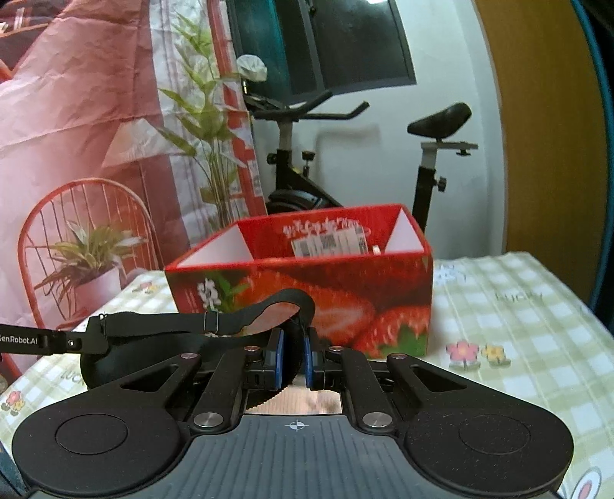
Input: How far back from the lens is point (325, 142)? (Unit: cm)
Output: Point (325, 142) sits about 130.6 centimetres away.
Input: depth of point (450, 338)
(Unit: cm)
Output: Close to 31.0 centimetres.
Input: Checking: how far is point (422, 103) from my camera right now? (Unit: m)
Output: The camera is 1.000 metres from point (422, 103).
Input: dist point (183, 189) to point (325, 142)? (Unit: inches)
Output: approx 30.9 inches
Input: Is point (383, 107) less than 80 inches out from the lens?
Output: Yep.
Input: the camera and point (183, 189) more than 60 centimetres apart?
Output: Yep.
